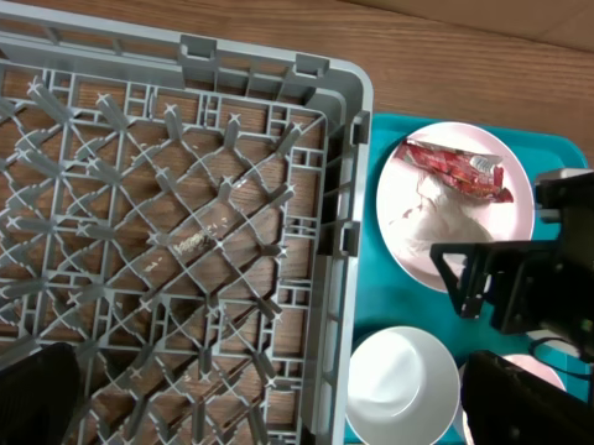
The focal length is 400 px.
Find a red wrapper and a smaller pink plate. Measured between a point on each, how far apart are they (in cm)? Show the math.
Red wrapper: at (467, 171), depth ≈ 43.2 cm
Smaller pink plate: at (506, 218), depth ≈ 45.3 cm
Difference across the image ≈ 7.5 cm
Depth difference = 45.3 − 43.2 = 2.1 cm
Straight-line distance = √(difference across the image² + depth difference²) = √(7.5² + 2.1²) = 7.8 cm
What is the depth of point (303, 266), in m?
0.41
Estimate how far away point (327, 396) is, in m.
0.34
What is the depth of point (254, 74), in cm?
36.6
